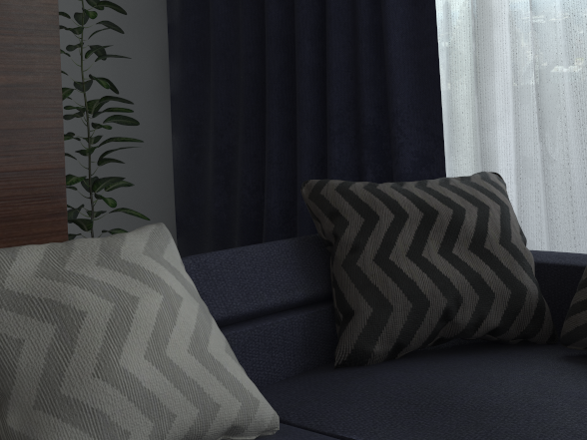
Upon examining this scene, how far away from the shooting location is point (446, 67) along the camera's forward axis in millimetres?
3213

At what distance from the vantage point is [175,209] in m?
4.38

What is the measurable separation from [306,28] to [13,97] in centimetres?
133

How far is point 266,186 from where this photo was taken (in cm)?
382

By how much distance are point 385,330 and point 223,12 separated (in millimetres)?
2300

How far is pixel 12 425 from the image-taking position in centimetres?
143

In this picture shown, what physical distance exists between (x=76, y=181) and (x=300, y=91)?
3.13 ft

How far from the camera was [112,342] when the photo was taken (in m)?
1.52

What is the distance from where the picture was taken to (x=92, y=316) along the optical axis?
5.02 ft

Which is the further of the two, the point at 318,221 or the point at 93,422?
the point at 318,221

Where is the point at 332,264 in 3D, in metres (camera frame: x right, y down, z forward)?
(0.10, 0.11, 2.19)

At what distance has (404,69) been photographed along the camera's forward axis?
10.8ft

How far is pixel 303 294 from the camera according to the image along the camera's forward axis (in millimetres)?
2156

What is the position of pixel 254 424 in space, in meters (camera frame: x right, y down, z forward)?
(-0.07, 0.37, 1.65)

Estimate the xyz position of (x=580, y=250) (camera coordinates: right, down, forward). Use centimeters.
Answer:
(97, 11, 293)

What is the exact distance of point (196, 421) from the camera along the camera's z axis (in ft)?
5.13

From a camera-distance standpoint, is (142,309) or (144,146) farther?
(144,146)

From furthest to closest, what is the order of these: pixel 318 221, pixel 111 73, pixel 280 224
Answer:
pixel 111 73
pixel 280 224
pixel 318 221

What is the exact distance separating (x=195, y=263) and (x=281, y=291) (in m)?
0.23

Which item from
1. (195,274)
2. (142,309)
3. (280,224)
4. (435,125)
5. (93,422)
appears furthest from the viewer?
(280,224)

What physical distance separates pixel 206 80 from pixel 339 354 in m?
2.34

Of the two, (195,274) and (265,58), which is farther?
(265,58)

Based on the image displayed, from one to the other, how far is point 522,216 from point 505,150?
0.25m
